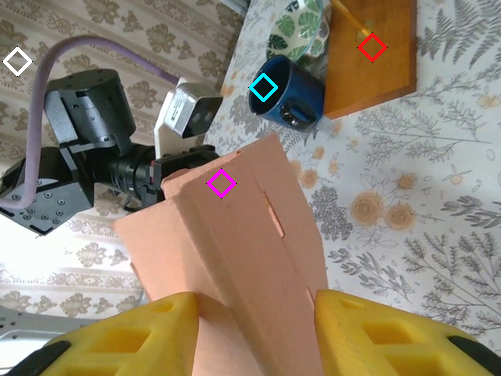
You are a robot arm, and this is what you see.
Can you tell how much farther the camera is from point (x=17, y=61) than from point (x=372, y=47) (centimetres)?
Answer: 22.2 centimetres.
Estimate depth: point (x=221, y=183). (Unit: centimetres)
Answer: 10.1 centimetres.
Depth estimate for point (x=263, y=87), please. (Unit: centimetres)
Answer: 46.4 centimetres.
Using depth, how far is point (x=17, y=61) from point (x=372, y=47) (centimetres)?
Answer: 66.3 centimetres.
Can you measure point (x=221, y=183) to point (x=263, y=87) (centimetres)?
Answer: 39.4 centimetres.
